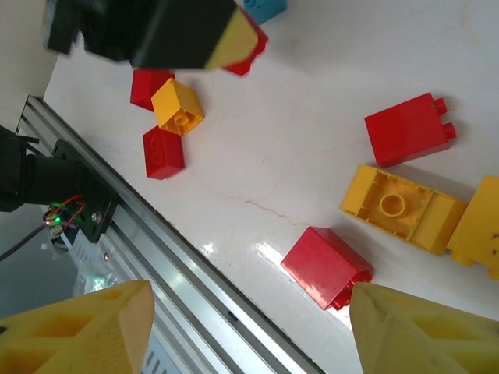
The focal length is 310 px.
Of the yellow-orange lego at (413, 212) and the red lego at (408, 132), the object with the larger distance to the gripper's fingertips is the red lego.
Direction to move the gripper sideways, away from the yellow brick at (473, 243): left.
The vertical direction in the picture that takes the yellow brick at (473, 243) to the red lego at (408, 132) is up.
